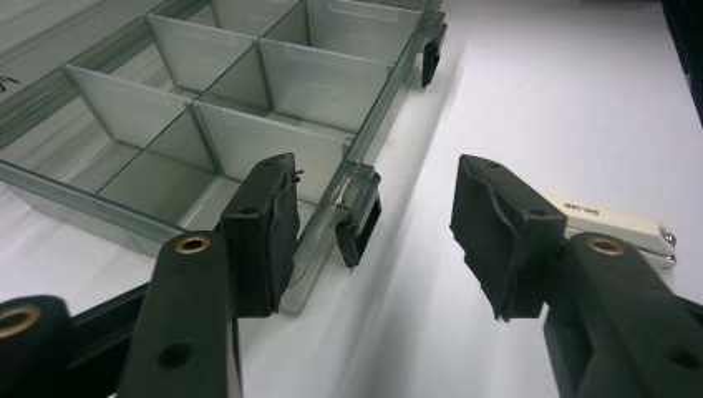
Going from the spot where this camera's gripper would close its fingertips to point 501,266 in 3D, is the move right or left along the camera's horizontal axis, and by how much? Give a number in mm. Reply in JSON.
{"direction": "right", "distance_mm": 21}

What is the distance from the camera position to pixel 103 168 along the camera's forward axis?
0.164 m

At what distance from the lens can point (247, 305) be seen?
0.234 ft

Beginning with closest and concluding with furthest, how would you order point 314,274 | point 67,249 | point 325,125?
point 314,274, point 67,249, point 325,125

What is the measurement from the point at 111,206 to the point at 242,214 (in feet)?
0.187

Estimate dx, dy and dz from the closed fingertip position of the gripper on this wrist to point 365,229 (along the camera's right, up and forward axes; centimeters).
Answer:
(-0.5, -0.5, 1.8)

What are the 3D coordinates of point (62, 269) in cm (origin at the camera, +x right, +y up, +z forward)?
(-10.8, -2.7, 13.3)

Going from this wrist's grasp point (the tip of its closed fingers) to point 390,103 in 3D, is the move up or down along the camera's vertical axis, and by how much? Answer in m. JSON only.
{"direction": "up", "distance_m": 0.045}

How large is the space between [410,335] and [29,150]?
0.191 m

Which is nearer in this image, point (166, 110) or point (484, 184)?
point (484, 184)

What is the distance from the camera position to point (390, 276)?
13.2cm

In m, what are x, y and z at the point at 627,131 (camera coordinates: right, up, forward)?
(0.142, 0.034, 0.182)

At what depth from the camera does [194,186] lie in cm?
14.7

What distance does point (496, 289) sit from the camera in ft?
0.256

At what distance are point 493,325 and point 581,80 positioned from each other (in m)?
0.171

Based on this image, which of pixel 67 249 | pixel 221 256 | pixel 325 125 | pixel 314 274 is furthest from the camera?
pixel 325 125

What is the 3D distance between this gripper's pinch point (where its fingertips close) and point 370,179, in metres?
0.016

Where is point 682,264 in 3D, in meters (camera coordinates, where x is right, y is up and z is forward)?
(0.125, -0.025, 0.134)

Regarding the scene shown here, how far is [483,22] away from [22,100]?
26.7 centimetres

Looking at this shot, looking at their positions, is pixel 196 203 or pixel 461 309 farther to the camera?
pixel 196 203

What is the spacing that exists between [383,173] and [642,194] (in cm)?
11.3

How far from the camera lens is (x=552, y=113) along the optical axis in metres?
0.191

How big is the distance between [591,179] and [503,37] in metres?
0.132

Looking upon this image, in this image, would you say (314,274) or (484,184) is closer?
(484,184)

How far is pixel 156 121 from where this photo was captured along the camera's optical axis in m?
0.150

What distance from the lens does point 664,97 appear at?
0.200 meters

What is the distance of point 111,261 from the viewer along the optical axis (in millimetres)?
135
